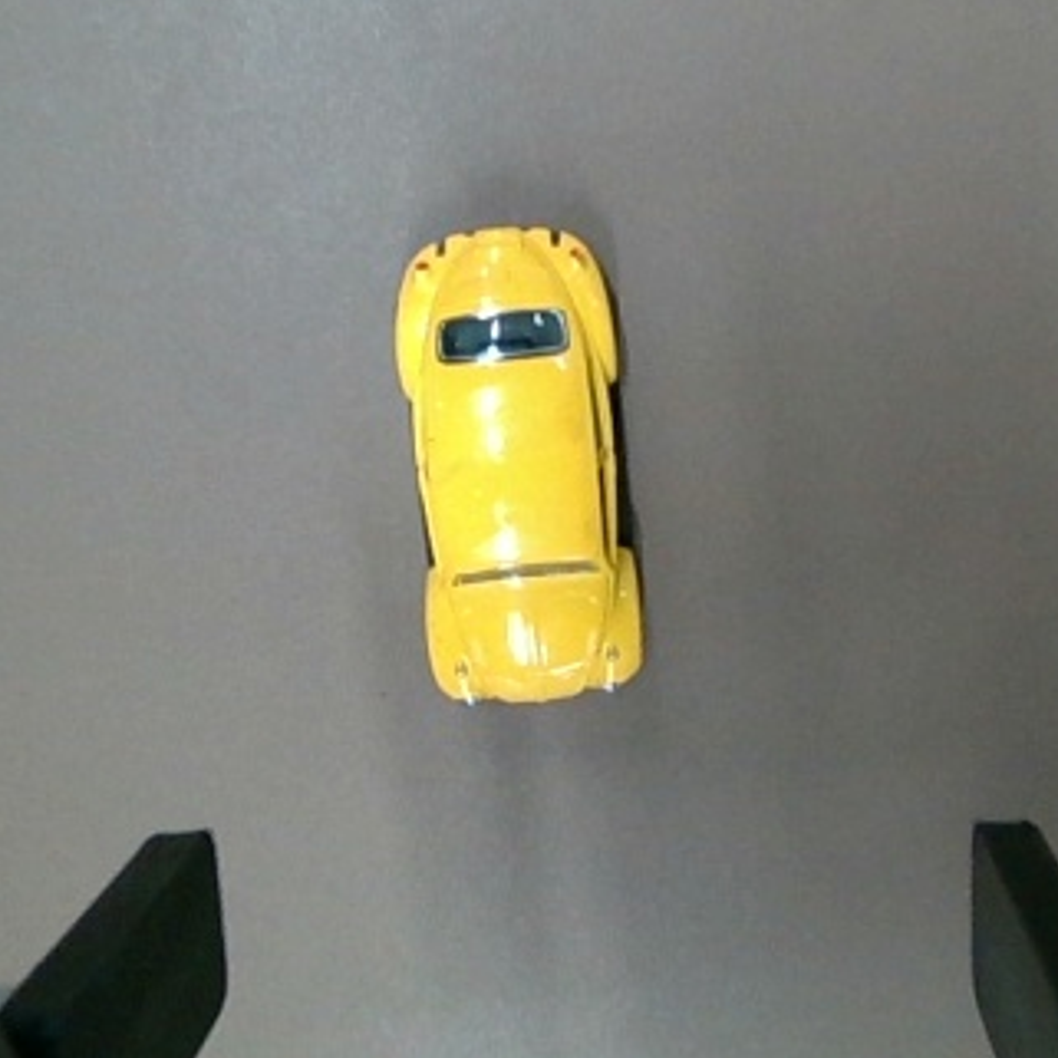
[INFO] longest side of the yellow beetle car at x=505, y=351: 10.4 centimeters.
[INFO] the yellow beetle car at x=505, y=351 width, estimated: 4.2 centimeters.
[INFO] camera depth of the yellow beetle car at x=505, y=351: 26.2 centimeters.
